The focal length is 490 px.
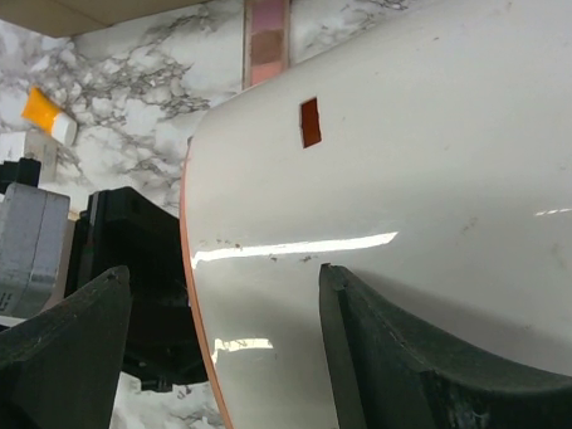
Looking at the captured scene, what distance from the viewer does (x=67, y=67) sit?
61.1 cm

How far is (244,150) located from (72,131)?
1.554 feet

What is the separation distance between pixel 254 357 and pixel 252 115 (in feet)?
0.30

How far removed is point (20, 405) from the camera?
7.3cm

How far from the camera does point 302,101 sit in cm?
18.2

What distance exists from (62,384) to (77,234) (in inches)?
6.14

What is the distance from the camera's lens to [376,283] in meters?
0.15

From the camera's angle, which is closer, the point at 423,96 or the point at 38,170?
the point at 423,96

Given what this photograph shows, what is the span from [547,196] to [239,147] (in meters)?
0.10

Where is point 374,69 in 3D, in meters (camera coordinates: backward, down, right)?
(-0.170, -0.049, 0.030)

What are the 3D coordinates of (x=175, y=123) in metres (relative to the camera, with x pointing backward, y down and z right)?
(-0.519, -0.097, -0.119)

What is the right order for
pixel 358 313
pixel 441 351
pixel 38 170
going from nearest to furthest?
pixel 441 351, pixel 358 313, pixel 38 170

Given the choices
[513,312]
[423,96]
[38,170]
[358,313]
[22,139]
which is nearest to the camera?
[358,313]

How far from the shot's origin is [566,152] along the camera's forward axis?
130mm

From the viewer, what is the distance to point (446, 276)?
0.460 ft

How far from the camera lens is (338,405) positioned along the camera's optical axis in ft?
0.41

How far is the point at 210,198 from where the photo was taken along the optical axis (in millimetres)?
184

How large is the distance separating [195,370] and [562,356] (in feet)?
0.64

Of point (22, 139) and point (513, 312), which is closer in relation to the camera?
point (513, 312)

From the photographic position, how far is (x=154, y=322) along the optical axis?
226mm

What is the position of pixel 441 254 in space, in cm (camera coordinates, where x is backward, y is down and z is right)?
(-14.1, 1.1, 4.3)

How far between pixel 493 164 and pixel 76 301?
113 mm

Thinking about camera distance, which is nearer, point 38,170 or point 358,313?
point 358,313
